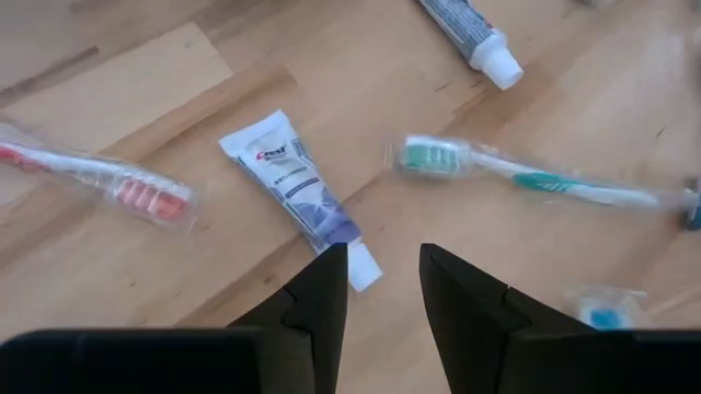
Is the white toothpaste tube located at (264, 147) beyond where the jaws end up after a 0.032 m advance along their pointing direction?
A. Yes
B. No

A

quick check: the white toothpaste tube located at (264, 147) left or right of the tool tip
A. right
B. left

B

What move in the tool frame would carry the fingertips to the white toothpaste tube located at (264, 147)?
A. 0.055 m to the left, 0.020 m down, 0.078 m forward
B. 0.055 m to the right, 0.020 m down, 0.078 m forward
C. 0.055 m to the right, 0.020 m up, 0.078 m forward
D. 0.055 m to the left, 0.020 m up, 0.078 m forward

D

